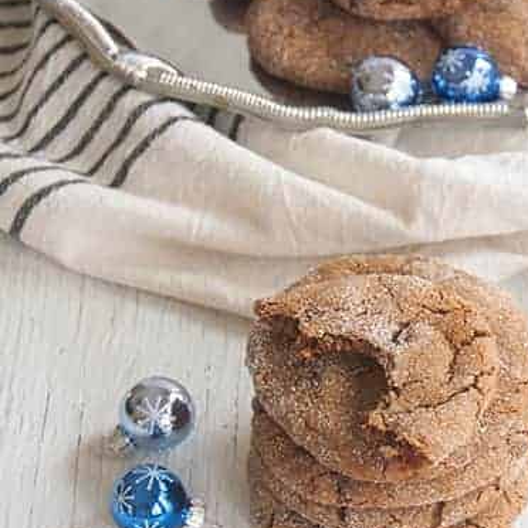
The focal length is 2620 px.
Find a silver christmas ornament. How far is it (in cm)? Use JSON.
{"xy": [154, 416], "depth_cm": 81.9}
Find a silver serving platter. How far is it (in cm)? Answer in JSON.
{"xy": [212, 7], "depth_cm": 93.8}
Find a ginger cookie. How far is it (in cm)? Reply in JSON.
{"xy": [364, 386], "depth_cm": 77.6}
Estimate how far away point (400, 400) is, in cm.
76.4
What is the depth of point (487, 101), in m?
0.892
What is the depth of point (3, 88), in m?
0.942
